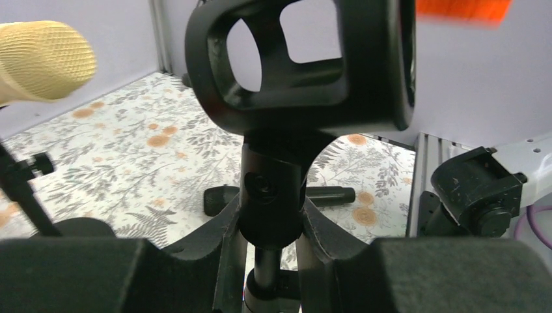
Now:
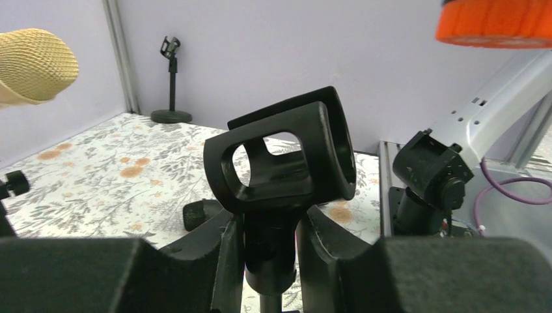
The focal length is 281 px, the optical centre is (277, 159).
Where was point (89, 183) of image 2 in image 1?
[117, 149]
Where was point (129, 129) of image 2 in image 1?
[159, 91]
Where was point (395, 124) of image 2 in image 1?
[441, 117]
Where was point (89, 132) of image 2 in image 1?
[121, 91]
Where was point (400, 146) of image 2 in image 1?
[442, 143]
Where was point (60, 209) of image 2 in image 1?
[90, 174]
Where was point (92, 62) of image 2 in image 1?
[126, 17]
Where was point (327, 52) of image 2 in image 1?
hidden
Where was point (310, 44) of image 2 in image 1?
hidden
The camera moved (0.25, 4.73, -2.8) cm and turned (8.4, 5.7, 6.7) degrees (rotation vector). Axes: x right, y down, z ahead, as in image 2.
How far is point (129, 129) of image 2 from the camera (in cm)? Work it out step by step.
In image 1: (159, 91)
Lens distortion: small
With the camera's turn undone = (159, 91) rotated by (-8.4, -5.7, -6.7) degrees = (123, 147)
Shift in y = 147 − 129 = 18 px
Pixels from centre = 147 − 159 = -12 px
Depth = (focal length × move down − pixels from centre × move ahead) / shift = (281 × 4.73 − (-12) × (-2.8)) / 18 = (1329.13 − 33.6) / 18 = 1295.53 / 18 = 72.0 cm
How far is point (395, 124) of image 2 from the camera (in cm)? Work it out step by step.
In image 1: (441, 117)
Lens distortion: small
With the camera's turn undone = (441, 117) rotated by (-8.4, -5.7, -6.7) degrees = (400, 143)
Shift in y = 143 − 124 = 19 px
Pixels from centre = 143 − 159 = -16 px
Depth = (focal length × move down − pixels from centre × move ahead) / shift = (281 × 4.73 − (-16) × (-2.8)) / 19 = (1329.13 − 44.8) / 19 = 1284.33 / 19 = 67.6 cm
